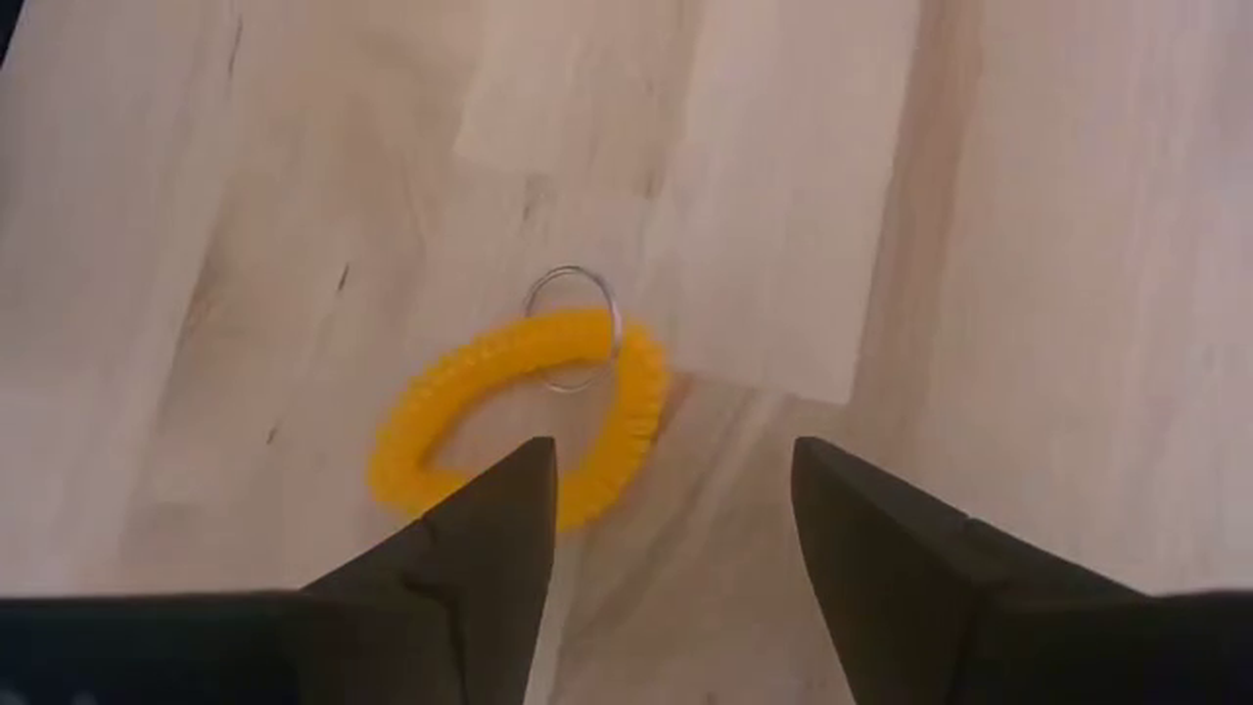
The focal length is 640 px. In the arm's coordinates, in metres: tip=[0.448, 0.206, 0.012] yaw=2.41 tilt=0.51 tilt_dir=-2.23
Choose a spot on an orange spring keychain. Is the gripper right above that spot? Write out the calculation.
Orange spring keychain: at (513, 414)
Spot straight below the gripper: (677, 461)
Error right in the picture ≈ -0.033 m
Error up in the picture ≈ 0.010 m
Picture right, in the arm's axes = (cos(yaw), sin(yaw)) = (cos(2.41), sin(2.41)) = (-0.744, 0.668)
Picture up, in the arm's axes = (-sin(yaw), cos(yaw)) = (-0.668, -0.744)
Move = error right * picture right + error up * picture up = -0.033 * (-0.744, 0.668) + 0.010 * (-0.668, -0.744) = (0.018, -0.029) m
Target = tip + move = (0.448, 0.206) + (0.018, -0.029) = (0.466, 0.177) m
Length of the move = sqrt(0.018^2 + (-0.029)^2) = 0.034 m
Lined up (within 0.02 m)? 0.034 >= 0.02, so no
